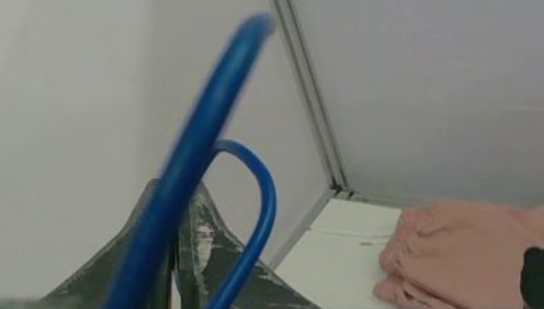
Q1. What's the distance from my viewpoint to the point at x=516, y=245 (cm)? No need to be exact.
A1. 92 cm

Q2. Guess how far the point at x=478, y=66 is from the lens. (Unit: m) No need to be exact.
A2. 0.96 m

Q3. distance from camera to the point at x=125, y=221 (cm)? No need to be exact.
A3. 84 cm

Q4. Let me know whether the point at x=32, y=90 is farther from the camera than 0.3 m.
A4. yes

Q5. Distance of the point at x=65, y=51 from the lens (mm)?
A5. 739 mm

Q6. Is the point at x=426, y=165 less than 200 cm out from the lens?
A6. yes

